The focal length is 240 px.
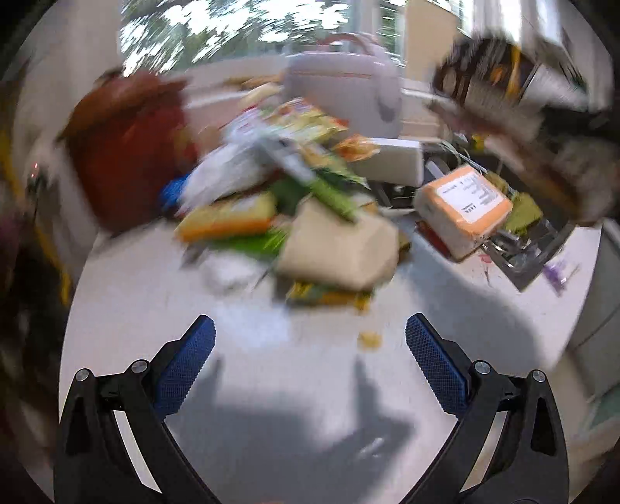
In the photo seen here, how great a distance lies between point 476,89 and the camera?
9.7 centimetres

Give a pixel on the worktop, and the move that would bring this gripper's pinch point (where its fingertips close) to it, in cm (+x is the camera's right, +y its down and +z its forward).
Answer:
[271, 349], offset (-3.0, 3.9, 3.9)

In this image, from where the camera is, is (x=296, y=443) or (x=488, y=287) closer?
(x=296, y=443)

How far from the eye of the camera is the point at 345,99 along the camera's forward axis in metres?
0.273

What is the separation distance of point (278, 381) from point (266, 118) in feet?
0.948

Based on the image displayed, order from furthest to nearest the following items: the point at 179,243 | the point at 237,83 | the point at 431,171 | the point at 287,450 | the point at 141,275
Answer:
the point at 237,83 > the point at 431,171 > the point at 179,243 > the point at 141,275 > the point at 287,450

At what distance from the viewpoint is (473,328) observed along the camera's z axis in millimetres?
174

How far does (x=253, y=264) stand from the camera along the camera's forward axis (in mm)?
211

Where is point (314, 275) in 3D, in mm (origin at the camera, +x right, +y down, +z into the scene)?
(2, 16, 169)

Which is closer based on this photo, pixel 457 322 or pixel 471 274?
pixel 457 322

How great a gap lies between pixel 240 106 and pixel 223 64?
9.47 inches

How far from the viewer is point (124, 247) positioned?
9.88 inches

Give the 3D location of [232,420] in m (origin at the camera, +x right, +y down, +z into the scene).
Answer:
(-0.054, 0.116, 0.127)

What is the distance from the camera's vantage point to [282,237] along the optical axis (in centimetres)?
19.9

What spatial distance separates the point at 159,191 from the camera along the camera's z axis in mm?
263

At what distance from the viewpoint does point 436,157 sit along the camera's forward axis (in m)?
0.499

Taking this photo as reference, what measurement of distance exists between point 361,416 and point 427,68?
0.921 m

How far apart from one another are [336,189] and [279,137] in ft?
0.233
